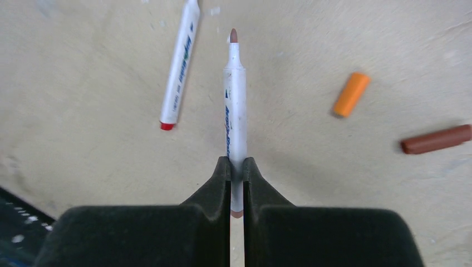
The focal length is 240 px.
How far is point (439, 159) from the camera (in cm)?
17.4
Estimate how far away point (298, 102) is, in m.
0.18
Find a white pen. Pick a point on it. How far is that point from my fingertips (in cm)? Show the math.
Where the fingertips would meet: at (237, 162), depth: about 15.0 cm
White pen: at (235, 70), depth: about 12.3 cm
Ahead = object depth - fingertip depth = 12.3 - 15.0 = -2.7 cm
Right of the fingertips: about -0.1 cm
Down from the fingertips: about -5.0 cm
Straight-line distance = sqrt(ahead^2 + right^2 + down^2) = sqrt((-2.7)^2 + (-0.1)^2 + (-5.0)^2) = 5.7 cm
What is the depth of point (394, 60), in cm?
16.3
